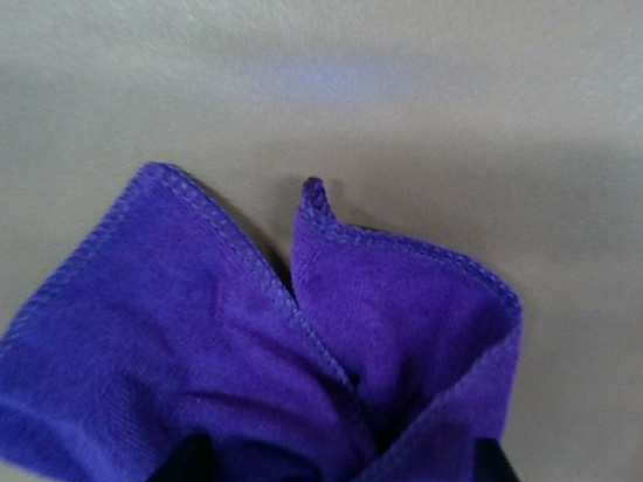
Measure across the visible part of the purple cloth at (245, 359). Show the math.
True size ≈ 14.7 cm
Edges: (57, 269), (470, 467)
Size in pixels = sqrt((470 - 57)^2 + (467 - 269)^2) = 458 px
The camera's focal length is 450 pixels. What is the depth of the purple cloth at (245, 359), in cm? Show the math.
Depth = focal length * true size / size in pixels = 450 * 14.7 / 458 = 14.4 cm
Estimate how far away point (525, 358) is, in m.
0.17
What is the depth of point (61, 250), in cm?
14.9
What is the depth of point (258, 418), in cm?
14.7
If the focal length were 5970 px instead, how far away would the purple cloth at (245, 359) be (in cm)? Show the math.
Depth = focal length * true size / size in pixels = 5970 * 14.7 / 458 = 191.6 cm
